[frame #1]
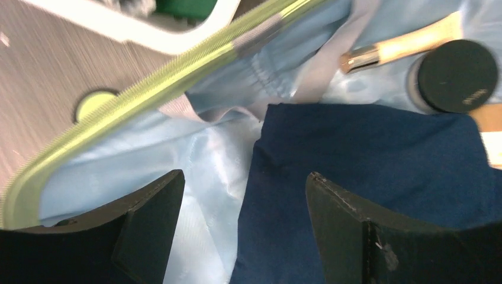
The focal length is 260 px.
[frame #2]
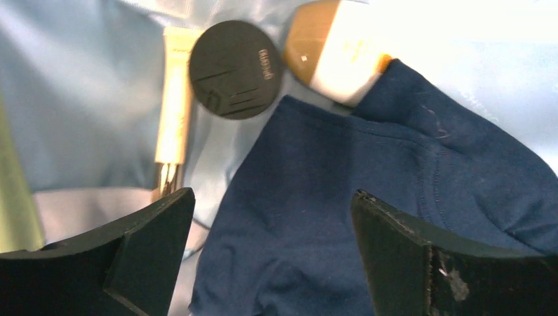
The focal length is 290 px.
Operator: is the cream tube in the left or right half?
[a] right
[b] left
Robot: b
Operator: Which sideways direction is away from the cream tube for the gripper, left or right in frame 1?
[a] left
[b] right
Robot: a
